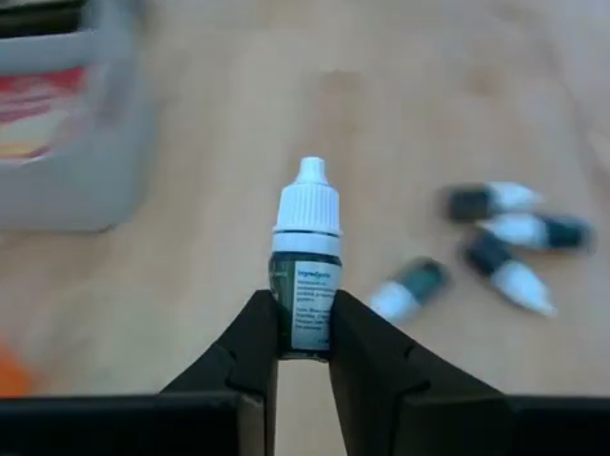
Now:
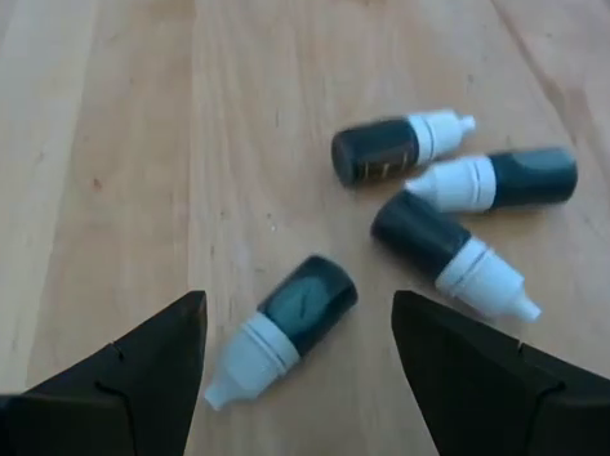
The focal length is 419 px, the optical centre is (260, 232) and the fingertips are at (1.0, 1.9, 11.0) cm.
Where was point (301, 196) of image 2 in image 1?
[421, 222]
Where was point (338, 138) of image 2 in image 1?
[447, 193]
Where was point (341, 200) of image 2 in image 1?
[446, 229]
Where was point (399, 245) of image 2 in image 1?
[477, 260]
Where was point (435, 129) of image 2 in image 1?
[508, 196]
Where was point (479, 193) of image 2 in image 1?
[533, 239]
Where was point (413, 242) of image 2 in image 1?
[485, 260]
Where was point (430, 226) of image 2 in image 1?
[497, 252]
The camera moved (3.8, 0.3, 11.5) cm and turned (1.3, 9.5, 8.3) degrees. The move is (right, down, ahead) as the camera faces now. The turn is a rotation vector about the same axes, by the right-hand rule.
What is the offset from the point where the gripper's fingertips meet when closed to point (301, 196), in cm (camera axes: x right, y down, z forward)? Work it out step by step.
In image 1: (421, 222)
Lens distortion: small
Without the rotation = (421, 222) rotated by (-1.3, -9.5, -8.3) degrees = (343, 215)
Disparity in x = 343 − 301 = 42 px
Pixels from centre = 343 − 260 = 83 px
Depth = (focal length × move right − pixels from centre × move ahead) / disparity = (419 × 3.8 − 83 × 11.5) / 42 = (1592.2 − 954.5) / 42 = 637.7 / 42 = 15.2 cm
Right of the camera = (x − centre x) × depth / focal length = (301 − 260) × 15.2 / 419 = 1.5 cm
Down from the camera = (y − centre y) × depth / focal length = (196 − 232) × 15.2 / 419 = -1.3 cm
Offset = (right, down, depth) − fingertips = (1.5, -1.3, 15.2) − (1.0, 1.9, 11.0) = (0.5, -3.2, 4.2) cm
Would the fingertips close on that exact spot? no
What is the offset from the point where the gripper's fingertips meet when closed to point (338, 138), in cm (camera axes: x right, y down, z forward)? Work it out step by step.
In image 1: (447, 193)
Lens distortion: small
Without the rotation = (447, 193) rotated by (-1.3, -9.5, -8.3) degrees = (362, 184)
Disparity in y = 184 − 138 = 46 px
Pixels from centre = 184 − 232 = -48 px
Depth = (focal length × move down − pixels from centre × move ahead) / disparity = (419 × 0.3 − (-48) × 11.5) / 46 = (125.7 − (-552)) / 46 = 677.7 / 46 = 14.7 cm
Right of the camera = (x − centre x) × depth / focal length = (338 − 260) × 14.7 / 419 = 2.7 cm
Down from the camera = (y − centre y) × depth / focal length = (138 − 232) × 14.7 / 419 = -3.3 cm
Offset = (right, down, depth) − fingertips = (2.7, -3.3, 14.7) − (1.0, 1.9, 11.0) = (1.7, -5.2, 3.7) cm
Would the fingertips close on that exact spot? no
